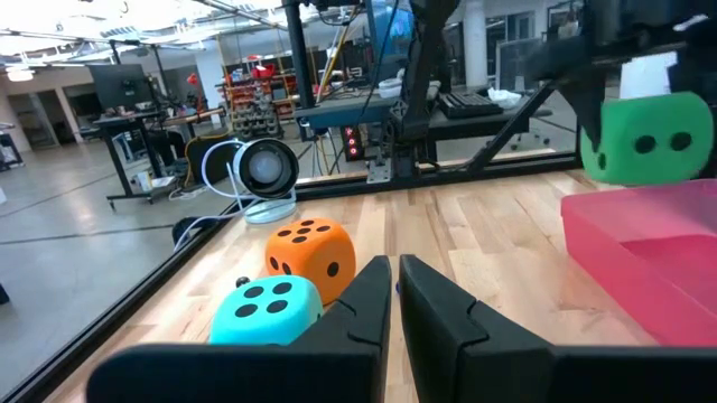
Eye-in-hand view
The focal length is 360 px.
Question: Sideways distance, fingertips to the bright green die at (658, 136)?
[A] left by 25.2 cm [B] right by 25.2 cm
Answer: [B] right by 25.2 cm

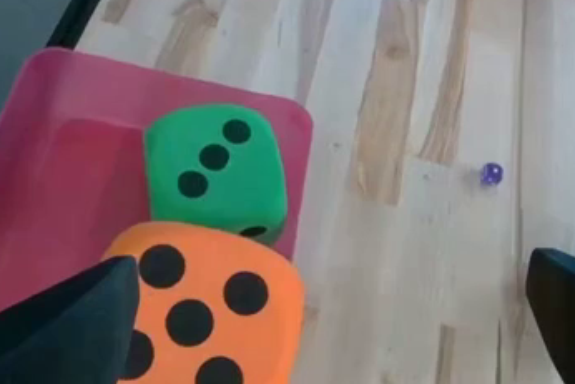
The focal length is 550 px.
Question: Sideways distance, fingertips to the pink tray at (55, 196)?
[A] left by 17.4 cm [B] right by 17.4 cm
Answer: [A] left by 17.4 cm

